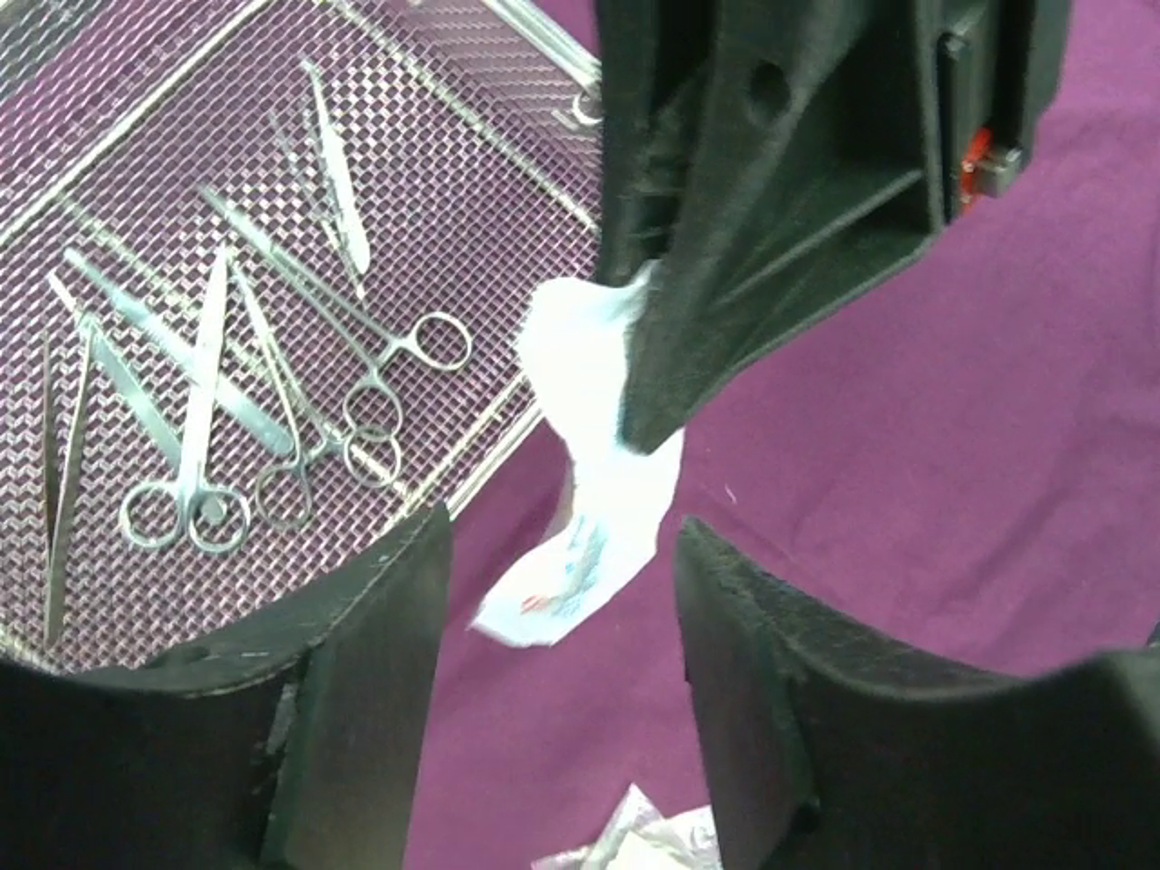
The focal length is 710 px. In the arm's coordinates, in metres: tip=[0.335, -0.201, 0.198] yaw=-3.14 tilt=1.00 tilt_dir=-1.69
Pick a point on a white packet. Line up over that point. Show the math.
White packet: pixel (577, 327)
Spot straight below the gripper: (545, 529)
Gap right in the picture: about 0.002 m
Gap up in the picture: about 0.041 m
Picture right, in the arm's axes = (cos(yaw), sin(yaw)) = (cos(-3.14), sin(-3.14)) = (-1.000, -0.002)
Picture up, in the arm's axes = (-sin(yaw), cos(yaw)) = (0.002, -1.000)
Move = gap right * picture right + gap up * picture up = 0.002 * (-1.000, -0.002) + 0.041 * (0.002, -1.000) = (-0.002, -0.041) m
Target = tip + move = (0.335, -0.201) + (-0.002, -0.041) = (0.333, -0.242) m
Length of the move = sqrt((-0.002)^2 + (-0.041)^2) = 0.041 m
Lined up already (within 0.02 m)? 0.041 >= 0.02, so no
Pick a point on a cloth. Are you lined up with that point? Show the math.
Cloth: pixel (939, 463)
Spot straight below the gripper: (545, 529)
Gap right in the picture: about 0.229 m
Gap up in the picture: about 0.033 m
Picture right, in the arm's axes = (cos(yaw), sin(yaw)) = (cos(-3.14), sin(-3.14)) = (-1.000, -0.002)
Picture up, in the arm's axes = (-sin(yaw), cos(yaw)) = (0.002, -1.000)
Move = gap right * picture right + gap up * picture up = 0.229 * (-1.000, -0.002) + 0.033 * (0.002, -1.000) = (-0.229, -0.033) m
Target = tip + move = (0.335, -0.201) + (-0.229, -0.033) = (0.106, -0.234) m
Length of the move = sqrt((-0.229)^2 + (-0.033)^2) = 0.231 m
Lined up (within 0.02 m)? 0.231 >= 0.02, so no
